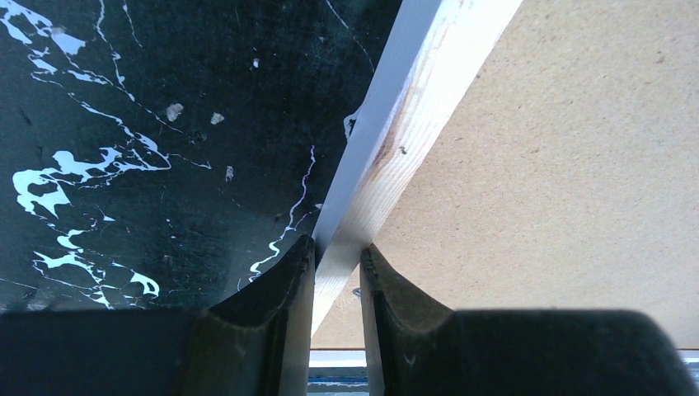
<question>Estimate the camera's range to pixel column 213, row 22. [centimetres] Leave out the unit.</question>
<answer>8.3</answer>
<question>By what amount is pixel column 271, row 259 deeper than pixel column 414, row 93 in centimetres? Leave out the unit.</question>
<answer>9.0</answer>
<question>Can you tell how far pixel column 232, row 286 is from the camera in centimetres? Leave out the unit.</question>
<answer>19.2</answer>
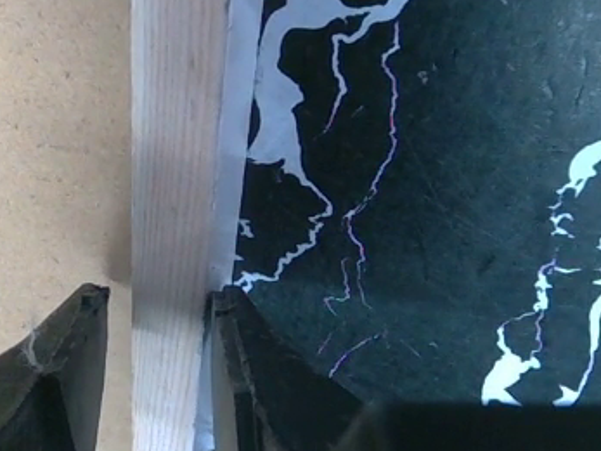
<question>Estimate the camera's range to pixel column 336, row 143. [centimetres] Leave out the unit.</question>
<answer>13.6</answer>
<question>By what amount is pixel column 219, row 287 deeper than pixel column 175, row 134 in centimetres? Leave out the unit.</question>
<answer>2.5</answer>
<question>Can you tell how far pixel column 539, row 108 is from the camera in centimetres? Leave out the unit.</question>
<answer>12.5</answer>
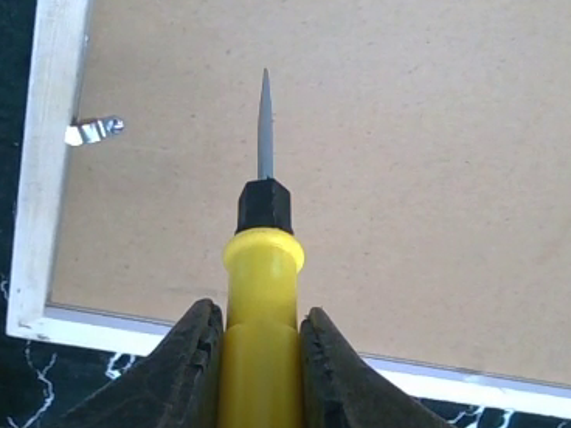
<question>Estimate the camera's range to pixel column 289, row 62. [centimetres] Leave out the unit.</question>
<answer>25.2</answer>
<question>Can you tell how far pixel column 429, row 34 is from the camera in centimetres? Leave out the unit.</question>
<answer>25.0</answer>
